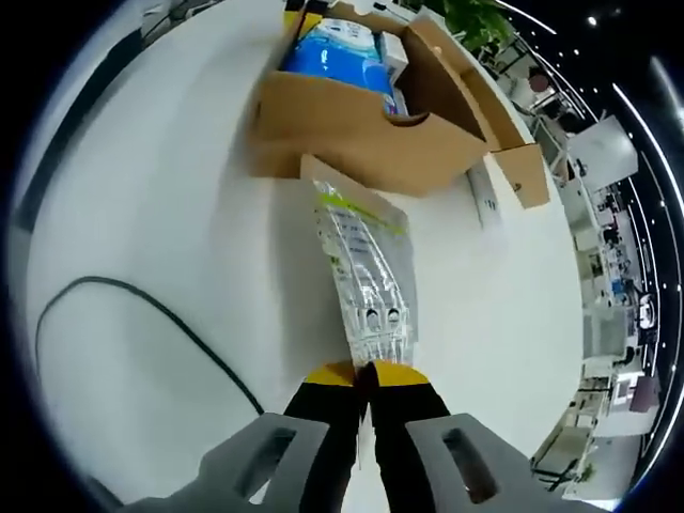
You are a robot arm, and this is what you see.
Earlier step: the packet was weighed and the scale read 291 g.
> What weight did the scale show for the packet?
291 g
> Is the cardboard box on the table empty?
No, it has items inside.
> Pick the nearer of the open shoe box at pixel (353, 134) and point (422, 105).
The open shoe box at pixel (353, 134).
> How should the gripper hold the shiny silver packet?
Grip it gently but firmly by its edge.
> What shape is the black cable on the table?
It is a long, thin line that bends in a curve.
